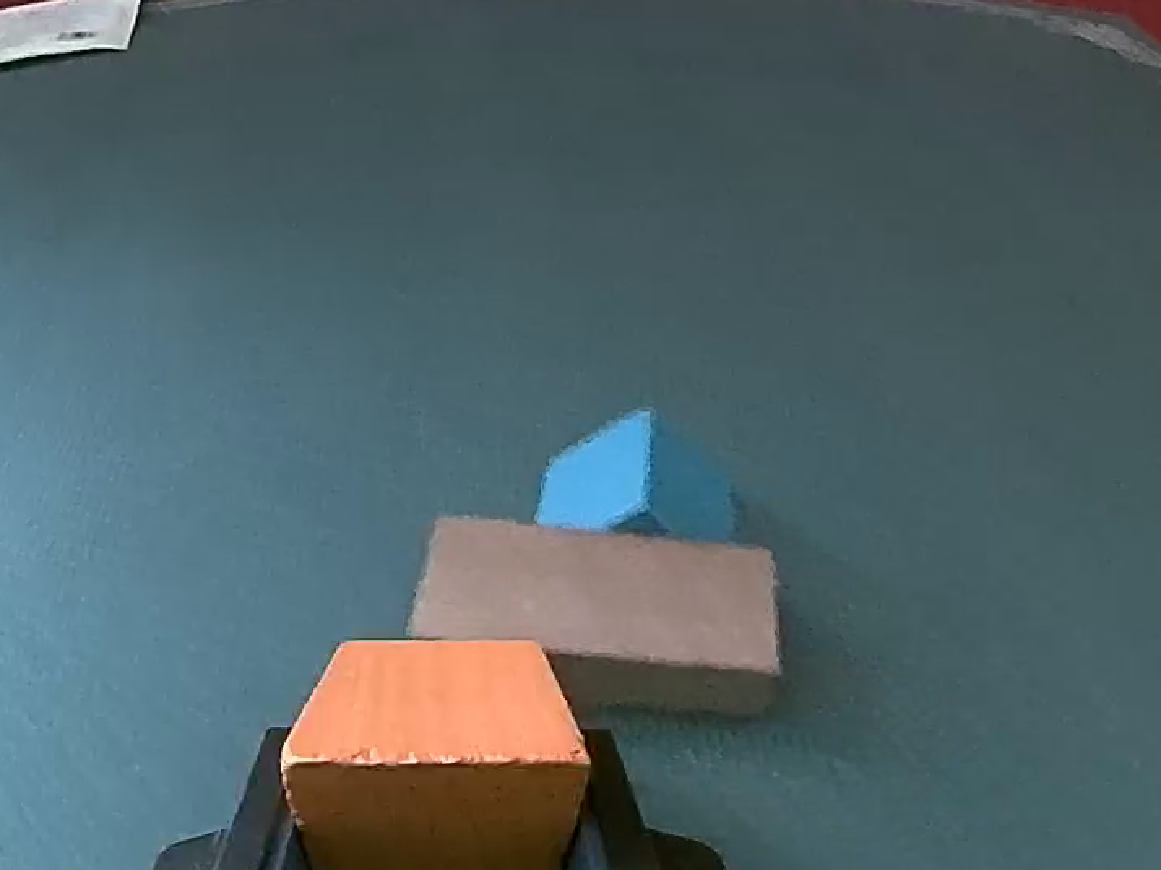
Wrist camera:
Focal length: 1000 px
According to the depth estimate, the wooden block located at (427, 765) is 9cm from the camera.
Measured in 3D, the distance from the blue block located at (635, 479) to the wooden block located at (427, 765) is 9cm.
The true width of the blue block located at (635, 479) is 3cm.
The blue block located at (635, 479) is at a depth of 17cm.
